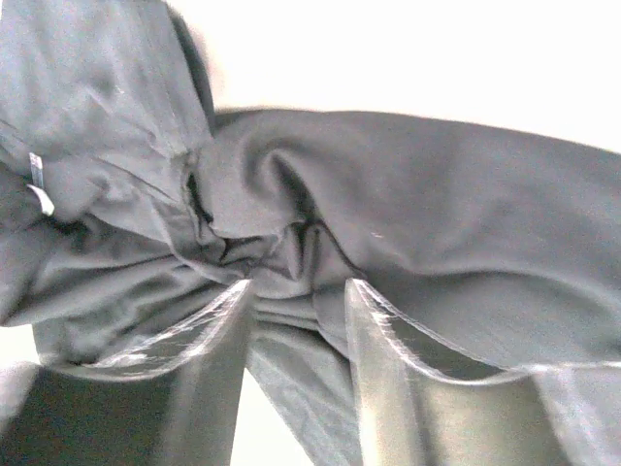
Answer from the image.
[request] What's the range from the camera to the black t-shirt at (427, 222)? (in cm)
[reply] 20.1
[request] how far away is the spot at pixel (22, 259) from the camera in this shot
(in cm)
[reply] 26.5
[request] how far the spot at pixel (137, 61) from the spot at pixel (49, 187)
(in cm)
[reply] 13.1
